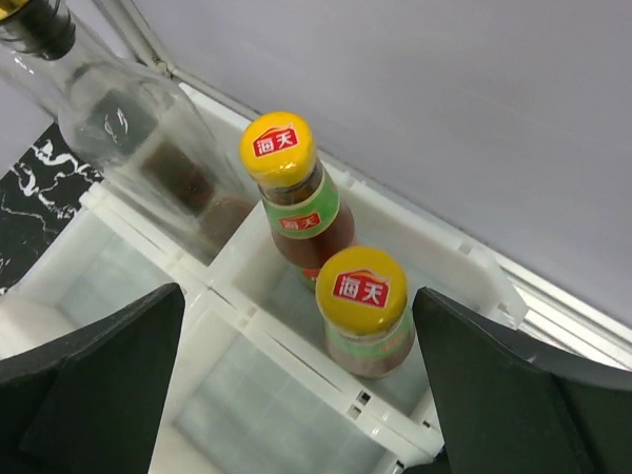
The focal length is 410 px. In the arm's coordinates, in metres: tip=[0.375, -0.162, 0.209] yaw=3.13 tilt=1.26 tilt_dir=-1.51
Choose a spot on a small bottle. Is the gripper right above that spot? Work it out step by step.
Small bottle: pixel (361, 287)
Spot straight below the gripper: (352, 357)
Error right in the image ≈ 0.025 m
Error up in the image ≈ 0.003 m
Image right, in the arm's axes = (cos(yaw), sin(yaw)) = (cos(3.13), sin(3.13)) = (-1.000, 0.012)
Image up, in the arm's axes = (-sin(yaw), cos(yaw)) = (-0.012, -1.000)
Move = error right × image right + error up × image up = 0.025 × (-1.000, 0.012) + 0.003 × (-0.012, -1.000) = (-0.025, -0.003) m
Goal = tip + move = (0.375, -0.162) + (-0.025, -0.003) = (0.350, -0.165) m
Length of the move = √((-0.025)² + (-0.003)²) = 0.025 m
Lined up (within 0.02 m)? 0.025 ≥ 0.02, so no
